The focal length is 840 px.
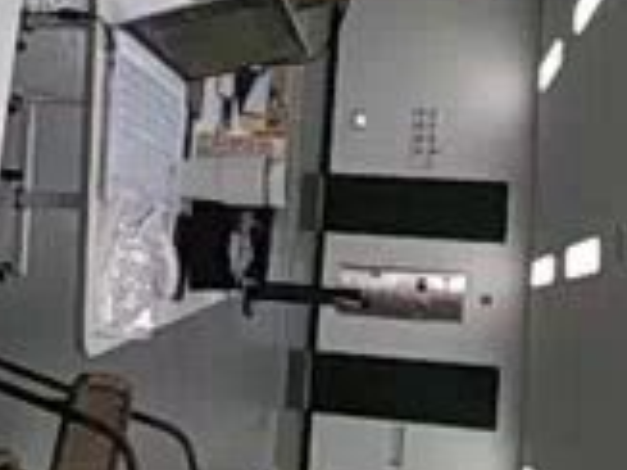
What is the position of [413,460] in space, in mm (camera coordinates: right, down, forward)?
(1217, 2822, 10712)

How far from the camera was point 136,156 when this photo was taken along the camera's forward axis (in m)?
1.247

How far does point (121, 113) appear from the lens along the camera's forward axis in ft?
3.843

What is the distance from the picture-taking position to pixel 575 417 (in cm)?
760.6

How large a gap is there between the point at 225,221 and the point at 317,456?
976.6 cm

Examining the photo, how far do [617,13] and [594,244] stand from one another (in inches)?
76.01

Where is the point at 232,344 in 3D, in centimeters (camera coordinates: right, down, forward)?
(-62.3, 82.0, 626.8)

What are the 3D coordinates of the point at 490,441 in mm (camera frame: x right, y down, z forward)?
(2143, 2536, 10602)

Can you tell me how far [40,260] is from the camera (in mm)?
2572

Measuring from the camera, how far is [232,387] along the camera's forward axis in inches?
249.54

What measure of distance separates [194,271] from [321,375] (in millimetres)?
9558

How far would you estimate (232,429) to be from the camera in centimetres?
641.1

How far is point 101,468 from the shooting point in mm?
1899

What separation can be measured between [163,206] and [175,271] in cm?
13.4

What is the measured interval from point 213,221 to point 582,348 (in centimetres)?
660.1

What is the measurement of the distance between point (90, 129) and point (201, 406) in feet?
14.989

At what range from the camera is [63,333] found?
2775mm

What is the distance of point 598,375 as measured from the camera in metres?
6.870
